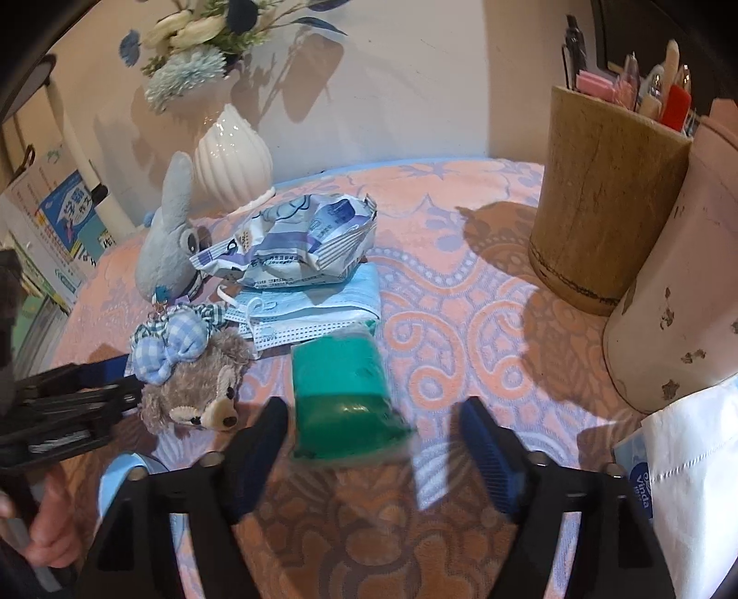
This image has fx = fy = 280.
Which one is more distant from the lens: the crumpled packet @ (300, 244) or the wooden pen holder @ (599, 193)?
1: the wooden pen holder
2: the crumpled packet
2

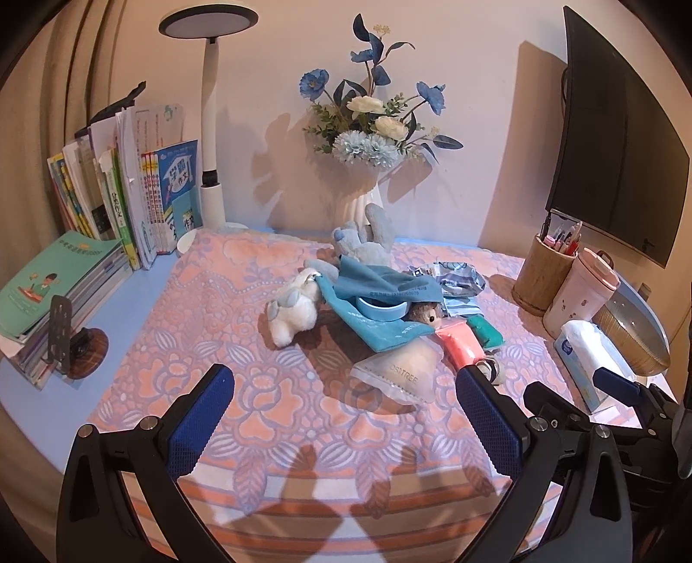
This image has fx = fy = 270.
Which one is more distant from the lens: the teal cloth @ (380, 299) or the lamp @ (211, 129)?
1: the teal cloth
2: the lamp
2

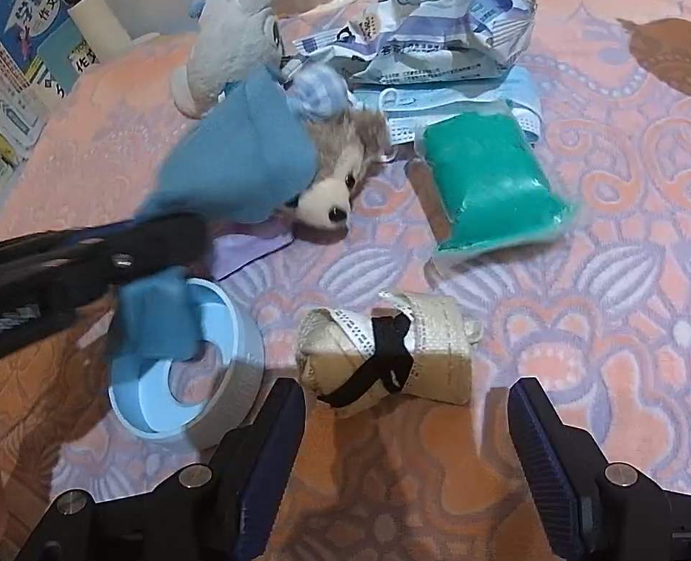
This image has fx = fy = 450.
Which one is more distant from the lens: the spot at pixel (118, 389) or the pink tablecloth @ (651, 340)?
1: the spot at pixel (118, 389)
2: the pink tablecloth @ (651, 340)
1

